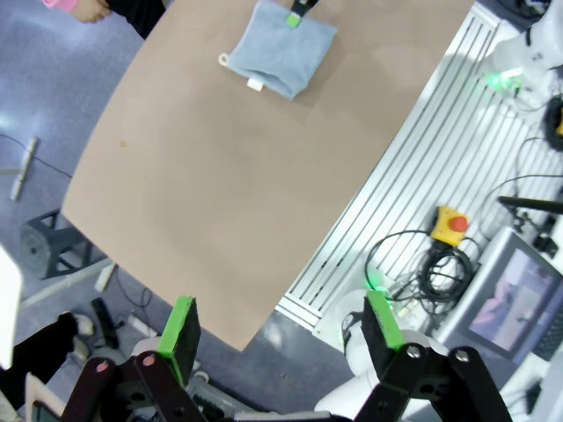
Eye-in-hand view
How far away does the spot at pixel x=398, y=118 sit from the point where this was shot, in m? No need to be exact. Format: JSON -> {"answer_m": 0.60}
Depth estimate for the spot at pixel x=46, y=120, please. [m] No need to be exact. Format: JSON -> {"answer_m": 1.64}
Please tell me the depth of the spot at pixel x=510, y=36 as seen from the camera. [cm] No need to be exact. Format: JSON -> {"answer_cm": 63}
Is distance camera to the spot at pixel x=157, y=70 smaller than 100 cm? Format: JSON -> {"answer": true}
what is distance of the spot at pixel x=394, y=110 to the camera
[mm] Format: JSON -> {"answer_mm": 595}
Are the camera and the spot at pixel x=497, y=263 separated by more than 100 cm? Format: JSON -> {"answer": false}
